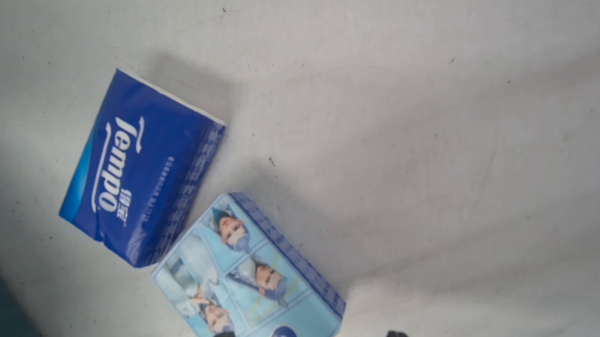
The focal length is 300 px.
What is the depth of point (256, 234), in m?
0.126
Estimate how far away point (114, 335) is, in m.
0.163
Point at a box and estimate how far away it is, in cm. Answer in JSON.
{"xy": [240, 284], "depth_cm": 12.5}
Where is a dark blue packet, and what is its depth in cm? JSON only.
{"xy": [153, 140], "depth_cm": 13.1}
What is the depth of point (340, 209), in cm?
14.4
